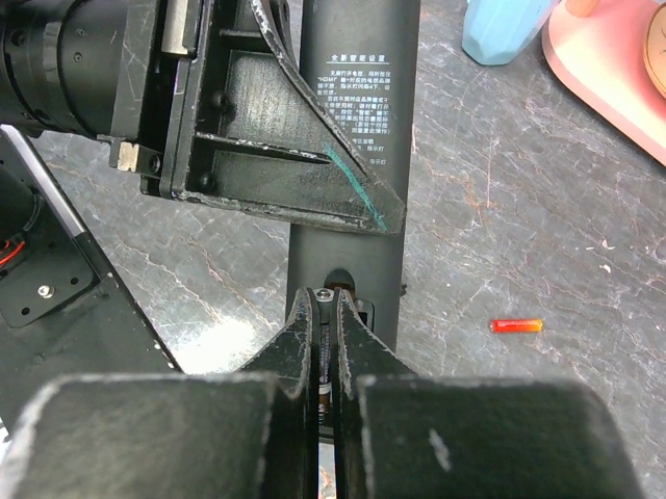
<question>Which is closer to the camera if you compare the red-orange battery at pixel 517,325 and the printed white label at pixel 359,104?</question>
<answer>The closer one is the printed white label.</answer>
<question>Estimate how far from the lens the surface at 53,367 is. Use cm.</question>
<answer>I'd say 30.5 cm.</answer>
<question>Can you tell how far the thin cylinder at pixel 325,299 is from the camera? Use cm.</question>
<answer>Depth: 14.3 cm.</answer>
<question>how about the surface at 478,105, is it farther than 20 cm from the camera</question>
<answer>yep</answer>
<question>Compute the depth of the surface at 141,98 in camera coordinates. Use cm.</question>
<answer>Close to 13.4 cm.</answer>
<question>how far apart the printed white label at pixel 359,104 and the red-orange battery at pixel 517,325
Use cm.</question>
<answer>Close to 26.5 cm.</answer>
